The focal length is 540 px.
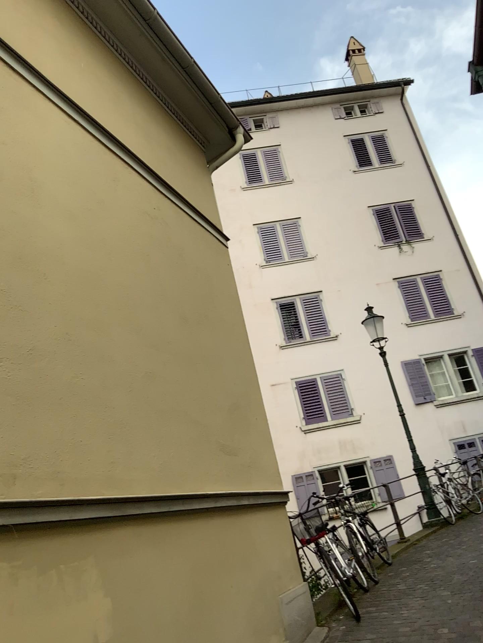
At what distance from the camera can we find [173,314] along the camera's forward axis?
14.7 ft

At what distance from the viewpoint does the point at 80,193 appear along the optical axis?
3.79 m

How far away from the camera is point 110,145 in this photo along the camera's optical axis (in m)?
4.49

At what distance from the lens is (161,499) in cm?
332

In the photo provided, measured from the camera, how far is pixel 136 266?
416 cm

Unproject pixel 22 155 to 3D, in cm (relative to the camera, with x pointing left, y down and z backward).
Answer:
(137, -102, -334)

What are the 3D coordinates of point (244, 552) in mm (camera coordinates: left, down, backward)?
(-12, 1808, -4172)

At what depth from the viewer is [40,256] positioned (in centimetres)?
317

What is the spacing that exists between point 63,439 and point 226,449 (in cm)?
198

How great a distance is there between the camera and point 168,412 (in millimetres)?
3869

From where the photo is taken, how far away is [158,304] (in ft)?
14.1

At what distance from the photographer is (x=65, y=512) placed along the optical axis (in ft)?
8.51

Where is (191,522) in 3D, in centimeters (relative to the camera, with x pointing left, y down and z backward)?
(35, 137, -363)

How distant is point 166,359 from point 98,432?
1.09 m

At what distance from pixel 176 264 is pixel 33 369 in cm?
230

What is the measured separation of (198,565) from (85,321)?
5.76 feet

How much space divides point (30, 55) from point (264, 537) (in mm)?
4180

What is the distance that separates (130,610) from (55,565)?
59 cm
